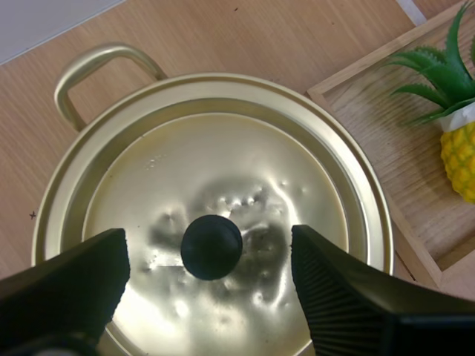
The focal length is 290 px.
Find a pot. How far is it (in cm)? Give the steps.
Position in the image: (231, 146)
Edges: (47, 189), (391, 239)
Size in pixels = sqrt((391 - 47)^2 + (239 - 189)^2) = 348 px
True size: about 17.0 cm
Distance from the camera = focal length * true size / size in pixels = 290 * 17.0 / 348 = 14.2 cm
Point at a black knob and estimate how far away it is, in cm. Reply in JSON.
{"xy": [211, 244], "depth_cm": 12.6}
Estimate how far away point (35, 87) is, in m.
0.222
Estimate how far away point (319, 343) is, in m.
0.090
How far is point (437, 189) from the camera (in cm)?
21.5
